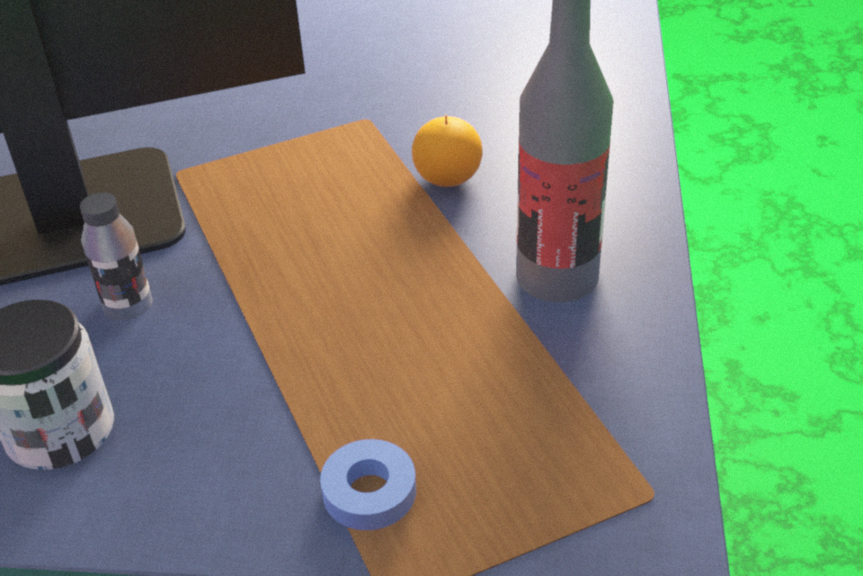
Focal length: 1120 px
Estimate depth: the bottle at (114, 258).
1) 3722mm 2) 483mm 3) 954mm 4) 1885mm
3) 954mm
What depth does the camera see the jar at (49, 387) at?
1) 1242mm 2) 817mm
2) 817mm
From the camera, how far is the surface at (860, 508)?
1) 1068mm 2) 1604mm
2) 1604mm
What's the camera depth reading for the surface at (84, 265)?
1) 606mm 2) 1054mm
2) 1054mm
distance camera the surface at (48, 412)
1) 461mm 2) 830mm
2) 830mm
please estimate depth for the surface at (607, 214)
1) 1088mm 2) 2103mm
1) 1088mm
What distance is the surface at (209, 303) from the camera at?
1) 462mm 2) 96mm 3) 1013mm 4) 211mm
3) 1013mm
